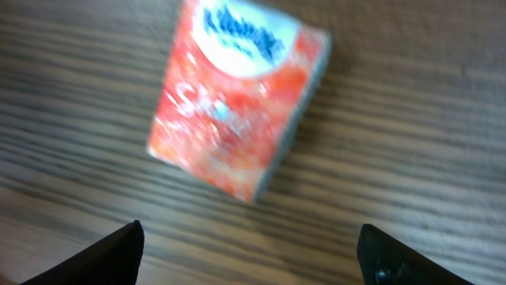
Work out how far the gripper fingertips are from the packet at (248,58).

6.4 cm.

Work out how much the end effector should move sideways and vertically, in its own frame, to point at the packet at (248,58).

0.1 cm to the left / 6.0 cm up.

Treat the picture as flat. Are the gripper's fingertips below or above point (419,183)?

Below.

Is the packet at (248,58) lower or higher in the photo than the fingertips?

Higher.

